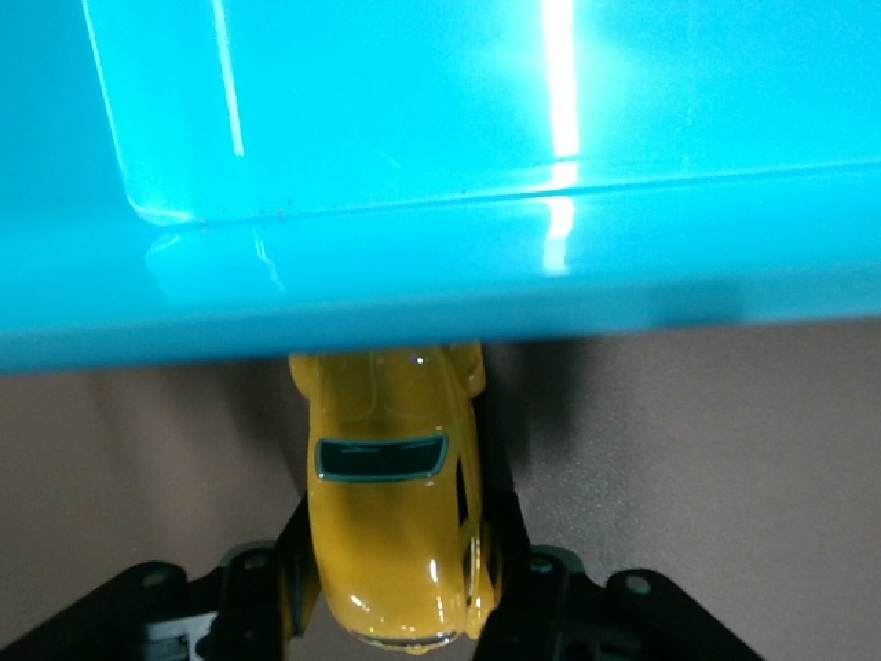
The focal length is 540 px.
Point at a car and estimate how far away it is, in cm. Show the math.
Position in the image: (393, 511)
Edges: (309, 508), (482, 494)
Size in the image = sqrt((482 - 309)**2 + (508 - 494)**2) = 174 px
True size ~ 4.1 cm
Depth = focal length * true size / size in the image = 540 * 4.1 / 174 = 12.7 cm
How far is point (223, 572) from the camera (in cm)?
11.5
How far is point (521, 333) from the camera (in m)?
0.142
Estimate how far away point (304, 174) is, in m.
0.134
